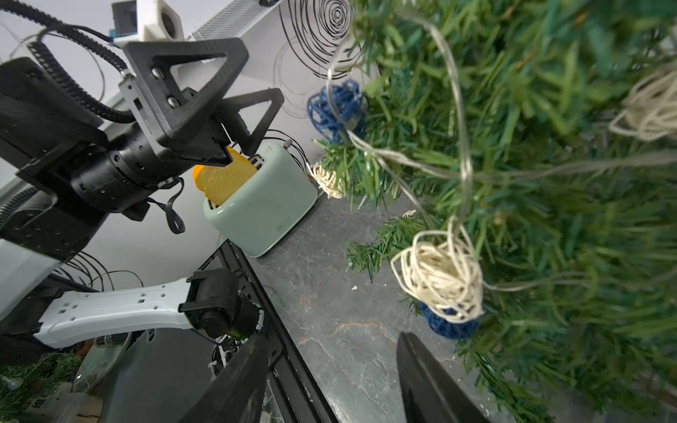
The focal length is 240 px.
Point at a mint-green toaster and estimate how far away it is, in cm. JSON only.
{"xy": [264, 209], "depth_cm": 52.0}
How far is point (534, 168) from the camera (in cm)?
7.9
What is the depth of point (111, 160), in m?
0.213
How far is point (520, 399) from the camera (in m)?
0.175
